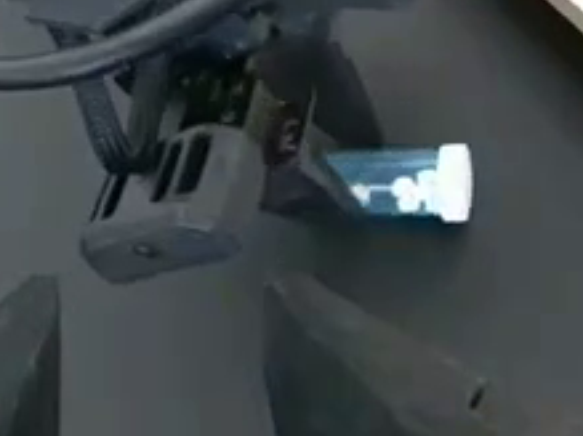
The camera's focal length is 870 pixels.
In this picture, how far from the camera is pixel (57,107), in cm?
Approximately 40.7 cm.
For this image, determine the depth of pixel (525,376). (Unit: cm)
29.8 cm or so.
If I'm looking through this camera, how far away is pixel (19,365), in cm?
Approximately 7.4 cm.
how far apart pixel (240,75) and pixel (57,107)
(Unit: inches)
It's about 6.7 in.
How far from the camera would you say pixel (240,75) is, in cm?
Depth: 26.9 cm.
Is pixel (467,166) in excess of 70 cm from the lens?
no
